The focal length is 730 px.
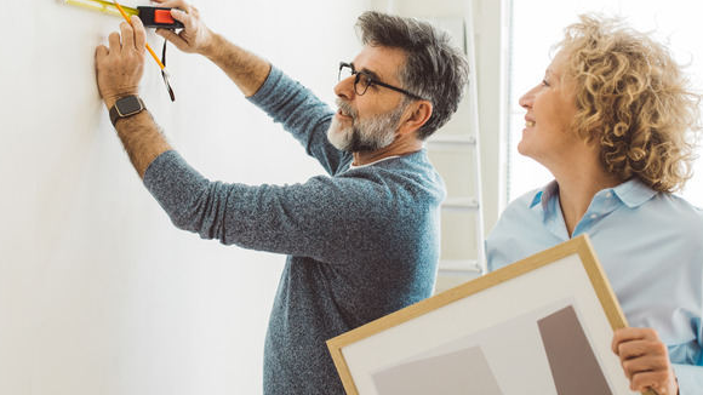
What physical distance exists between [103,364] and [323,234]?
0.50 meters

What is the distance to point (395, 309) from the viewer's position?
5.13 ft

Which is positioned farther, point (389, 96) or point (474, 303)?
point (389, 96)

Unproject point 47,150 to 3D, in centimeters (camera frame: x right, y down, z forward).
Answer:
(-51, -8, 124)

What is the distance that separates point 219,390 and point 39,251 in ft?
2.85

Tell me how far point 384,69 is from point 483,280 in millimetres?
718

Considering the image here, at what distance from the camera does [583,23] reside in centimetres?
129

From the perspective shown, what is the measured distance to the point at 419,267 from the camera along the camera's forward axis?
61.5 inches

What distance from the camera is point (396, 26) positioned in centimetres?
162

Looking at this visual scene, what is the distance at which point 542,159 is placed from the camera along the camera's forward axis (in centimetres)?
130

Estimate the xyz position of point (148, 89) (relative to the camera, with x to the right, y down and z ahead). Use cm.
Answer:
(-42, -22, 153)

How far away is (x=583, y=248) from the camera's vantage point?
0.99 metres

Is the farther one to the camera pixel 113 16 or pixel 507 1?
pixel 507 1

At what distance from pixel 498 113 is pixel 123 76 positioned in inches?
90.6

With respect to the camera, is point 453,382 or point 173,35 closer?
point 453,382

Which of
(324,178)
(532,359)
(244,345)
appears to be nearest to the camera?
(532,359)

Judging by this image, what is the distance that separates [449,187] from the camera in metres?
3.44

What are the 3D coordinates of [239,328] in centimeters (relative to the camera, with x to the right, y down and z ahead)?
(-32, 38, 210)

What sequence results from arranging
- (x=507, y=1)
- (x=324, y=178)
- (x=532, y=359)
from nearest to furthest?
(x=532, y=359) → (x=324, y=178) → (x=507, y=1)

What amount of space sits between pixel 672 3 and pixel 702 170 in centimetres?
81

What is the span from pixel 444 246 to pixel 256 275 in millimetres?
1450

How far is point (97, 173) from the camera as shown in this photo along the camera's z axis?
1.38 metres

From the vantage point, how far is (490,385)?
3.48 ft
